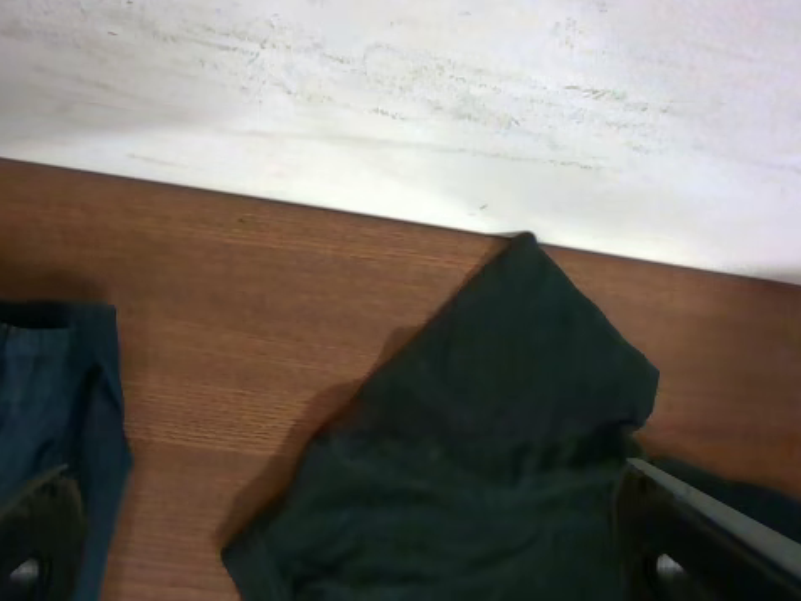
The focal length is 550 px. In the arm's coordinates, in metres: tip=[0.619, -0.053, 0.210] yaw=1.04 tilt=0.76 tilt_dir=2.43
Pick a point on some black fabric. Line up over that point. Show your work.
Black fabric: pixel (445, 505)
Spot straight below the gripper: (279, 469)
Error right in the picture ≈ 0.093 m
Error up in the picture ≈ -0.018 m
Picture right, in the arm's axes = (cos(yaw), sin(yaw)) = (cos(1.04), sin(1.04)) = (0.506, 0.862)
Picture up, in the arm's axes = (-sin(yaw), cos(yaw)) = (-0.862, 0.506)
Move = error right × picture right + error up × picture up = 0.093 × (0.506, 0.862) + (-0.018) × (-0.862, 0.506) = (0.063, 0.071) m
Target = tip + move = (0.619, -0.053) + (0.063, 0.071) = (0.682, 0.018) m
Distance to move = √(0.063² + 0.071²) = 0.095 m
Lined up before moving (within 0.02 m)? 0.095 ≥ 0.02, so no
